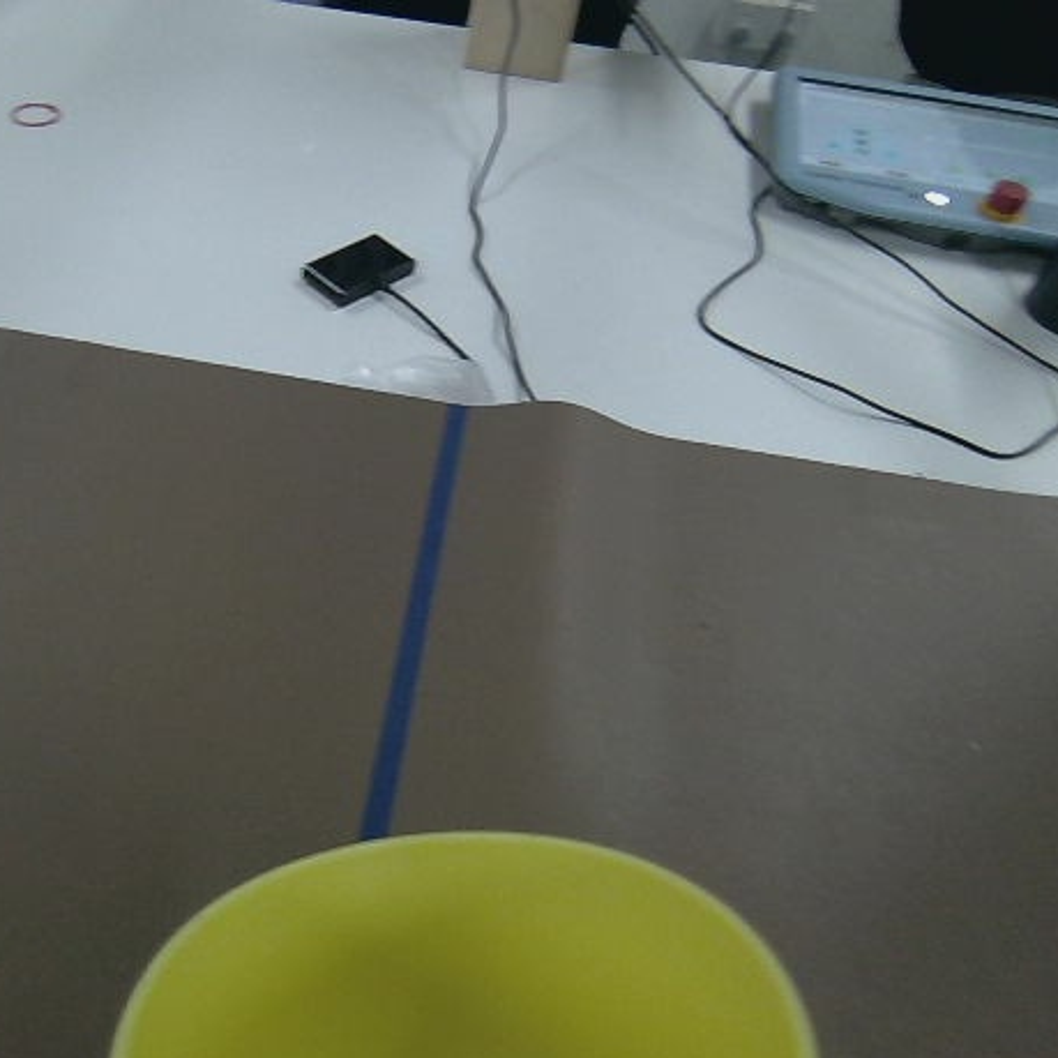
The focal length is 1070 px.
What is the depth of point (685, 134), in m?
0.903
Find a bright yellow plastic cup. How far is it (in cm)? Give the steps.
Position in the image: (432, 969)
Edges: (148, 969), (780, 969)
Size in the image = 780 - 148 = 632 px
True size ≈ 8.5 cm
Depth = focal length · true size / size in the image = 1070 · 8.5 / 632 = 14.4 cm
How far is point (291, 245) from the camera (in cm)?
78.0
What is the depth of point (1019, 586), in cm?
47.9
